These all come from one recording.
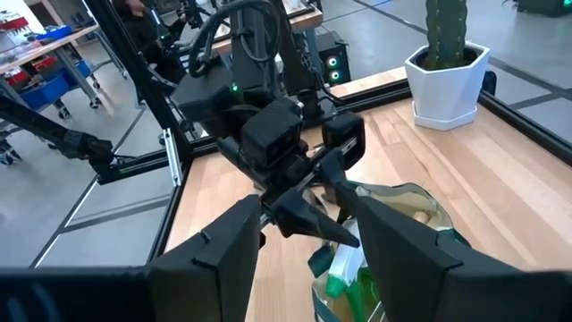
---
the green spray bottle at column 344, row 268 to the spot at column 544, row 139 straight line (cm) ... 47.8
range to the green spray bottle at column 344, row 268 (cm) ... 25.4
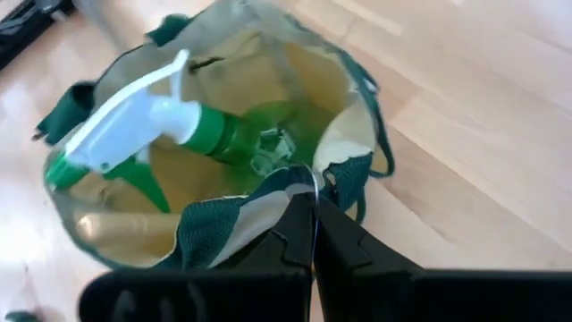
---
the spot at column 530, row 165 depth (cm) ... 22.0
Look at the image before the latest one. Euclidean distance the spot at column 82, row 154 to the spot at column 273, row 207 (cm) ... 74.0
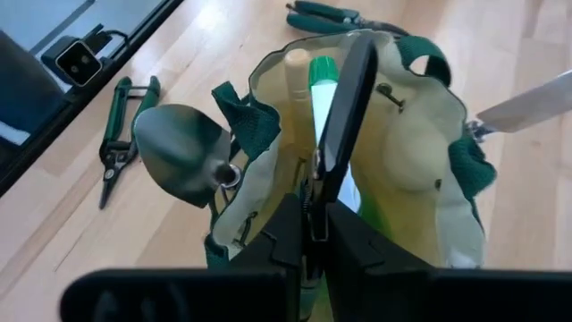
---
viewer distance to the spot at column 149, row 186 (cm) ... 30.5
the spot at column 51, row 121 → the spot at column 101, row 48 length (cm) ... 11.2
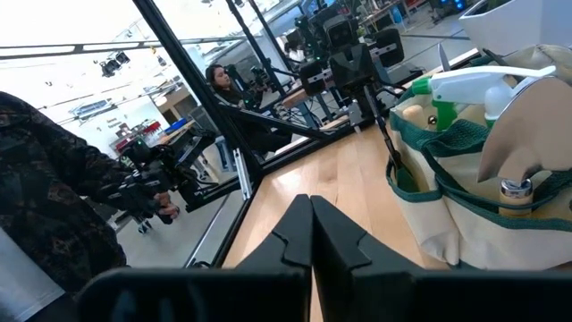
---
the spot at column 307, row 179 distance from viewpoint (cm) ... 64.9
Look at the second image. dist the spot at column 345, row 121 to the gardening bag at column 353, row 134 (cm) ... 0.8
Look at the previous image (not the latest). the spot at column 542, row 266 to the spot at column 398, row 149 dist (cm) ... 20.5
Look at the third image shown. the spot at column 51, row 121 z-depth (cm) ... 35.6
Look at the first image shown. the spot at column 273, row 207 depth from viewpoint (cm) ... 26.3
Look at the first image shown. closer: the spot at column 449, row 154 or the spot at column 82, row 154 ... spot at column 449, row 154
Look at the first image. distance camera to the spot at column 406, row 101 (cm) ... 72.9
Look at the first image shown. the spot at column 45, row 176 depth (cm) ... 313.6
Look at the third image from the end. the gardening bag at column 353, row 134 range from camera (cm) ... 13.9
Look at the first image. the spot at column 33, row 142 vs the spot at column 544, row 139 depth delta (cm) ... 349.0
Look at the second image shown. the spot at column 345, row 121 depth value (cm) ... 14.3
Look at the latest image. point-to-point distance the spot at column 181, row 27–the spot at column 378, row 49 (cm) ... 502.2
